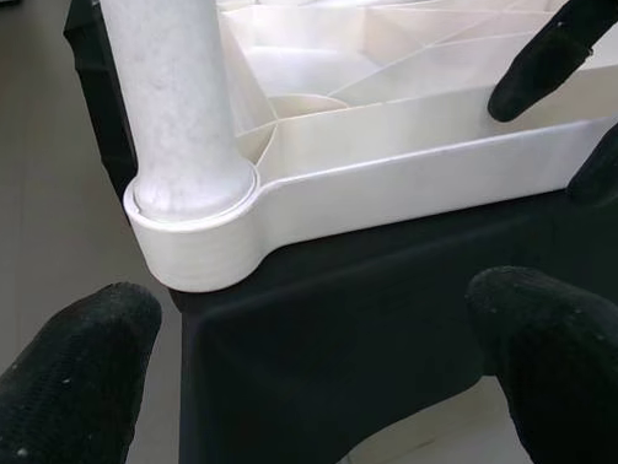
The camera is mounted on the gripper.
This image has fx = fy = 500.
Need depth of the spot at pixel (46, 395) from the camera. That's 0.062m.
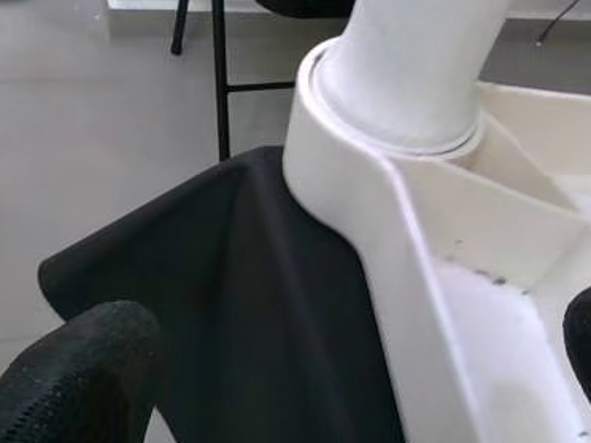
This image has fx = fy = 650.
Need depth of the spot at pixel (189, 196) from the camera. That's 0.256m.
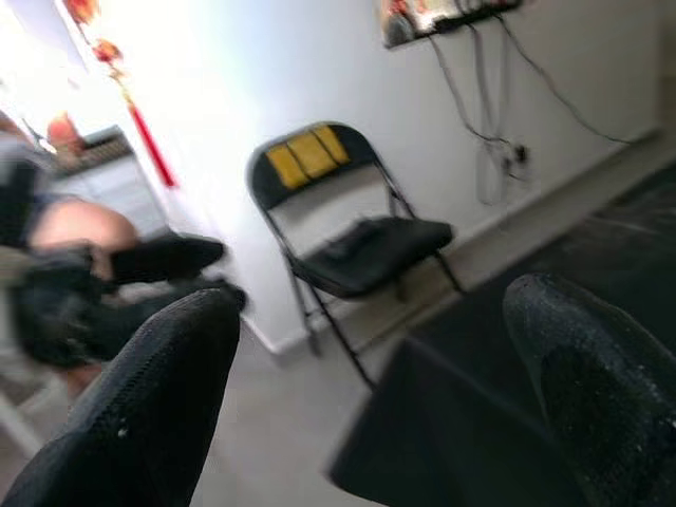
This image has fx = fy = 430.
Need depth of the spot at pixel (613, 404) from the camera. That's 0.066m.
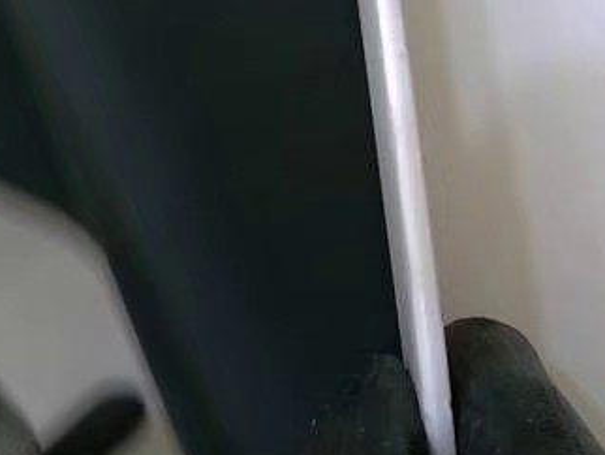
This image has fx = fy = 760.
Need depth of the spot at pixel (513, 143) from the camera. That's 0.138m.
